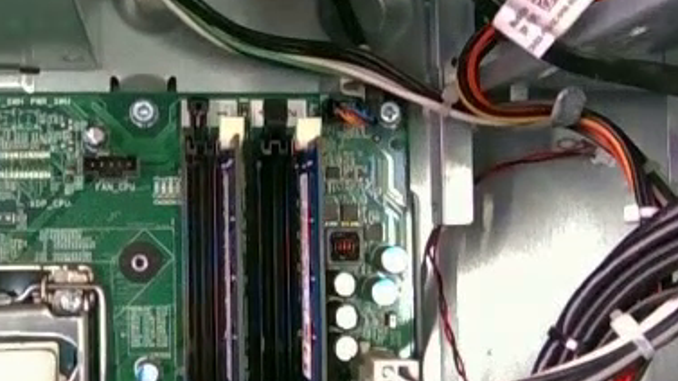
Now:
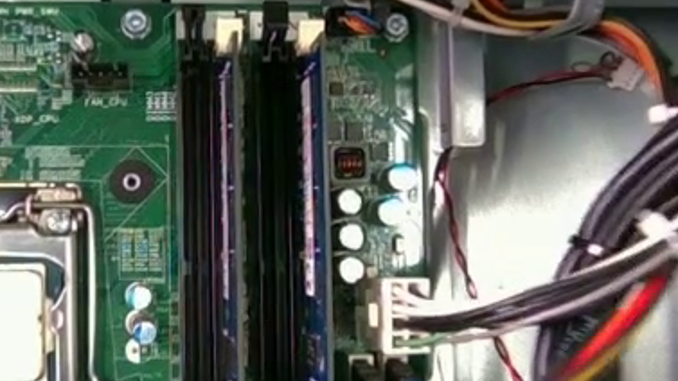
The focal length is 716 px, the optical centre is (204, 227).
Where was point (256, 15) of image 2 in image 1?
[256, 103]
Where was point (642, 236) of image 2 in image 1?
[614, 335]
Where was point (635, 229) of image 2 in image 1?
[609, 326]
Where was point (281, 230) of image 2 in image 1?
[280, 311]
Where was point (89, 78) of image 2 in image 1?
[100, 168]
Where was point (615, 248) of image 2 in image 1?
[590, 344]
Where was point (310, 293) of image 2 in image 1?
[307, 375]
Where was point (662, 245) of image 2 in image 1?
[631, 347]
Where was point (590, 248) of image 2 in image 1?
[567, 343]
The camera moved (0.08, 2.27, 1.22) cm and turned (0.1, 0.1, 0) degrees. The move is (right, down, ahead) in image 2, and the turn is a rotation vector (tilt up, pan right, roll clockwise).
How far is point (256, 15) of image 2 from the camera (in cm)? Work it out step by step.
In image 1: (256, 103)
Lens distortion: small
Corrected for the turn = (256, 103) rotated by (-0.1, -0.1, 0) degrees = (255, 104)
Parallax in y = 104 - 15 = 89 px
Pixels from centre = 104 - 227 = -123 px
Depth = (focal length * move down - pixels from centre * move ahead) / parallax = (716 * 2.27 - (-123) * 1.22) / 89 = (1625.32 - (-150.06)) / 89 = 1775.38 / 89 = 19.9 cm
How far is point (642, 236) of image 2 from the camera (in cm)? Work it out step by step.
In image 1: (614, 335)
Lens distortion: small
Corrected for the turn = (614, 335) rotated by (-0.1, -0.1, 0) degrees = (612, 336)
Parallax in y = 336 - 236 = 100 px
Pixels from centre = 336 - 227 = 109 px
Depth = (focal length * move down - pixels from centre * move ahead) / parallax = (716 * 2.27 - 109 * 1.22) / 100 = (1625.32 - 132.98) / 100 = 1492.34 / 100 = 14.9 cm
